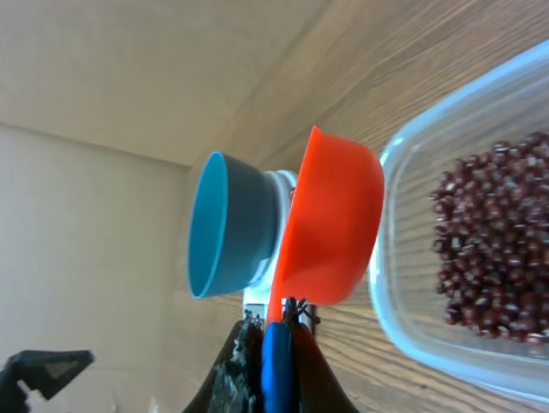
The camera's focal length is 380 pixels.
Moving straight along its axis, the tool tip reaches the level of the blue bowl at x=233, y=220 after 25.1 centimeters.
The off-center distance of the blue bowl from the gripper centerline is 5.0 centimeters left.
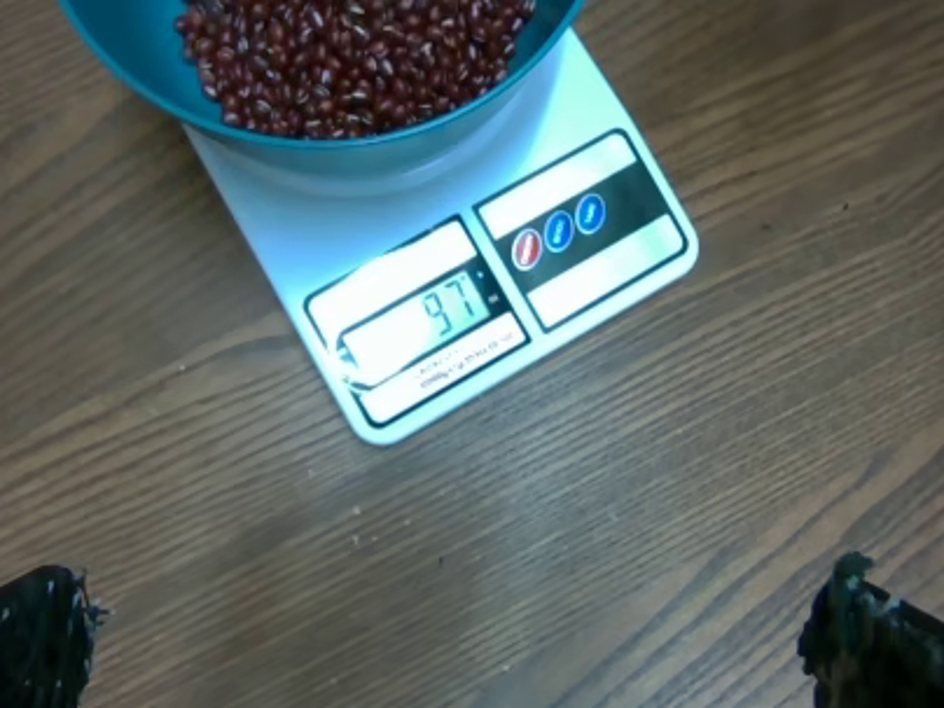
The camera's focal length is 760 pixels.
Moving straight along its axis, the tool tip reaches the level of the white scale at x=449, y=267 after 20.0 centimeters.
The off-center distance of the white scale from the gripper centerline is 0.4 centimeters left.
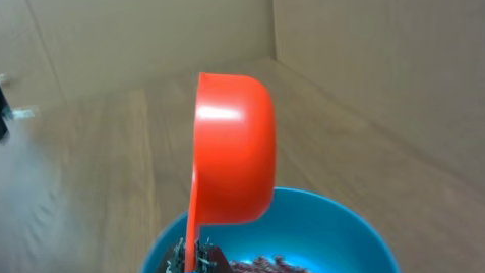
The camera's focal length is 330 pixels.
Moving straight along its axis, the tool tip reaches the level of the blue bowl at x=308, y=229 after 15.2 centimeters.
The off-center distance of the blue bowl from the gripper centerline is 8.9 centimeters right.
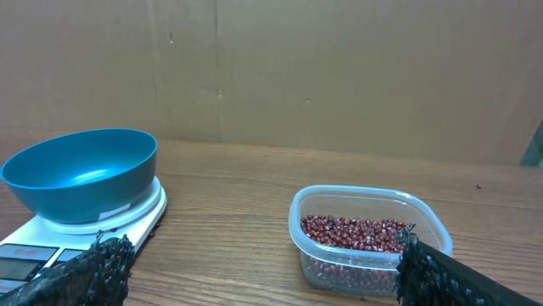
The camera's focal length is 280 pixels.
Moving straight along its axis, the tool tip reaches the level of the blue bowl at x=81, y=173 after 27.8 centimeters.
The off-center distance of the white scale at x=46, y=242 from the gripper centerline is 25.7 centimeters left.
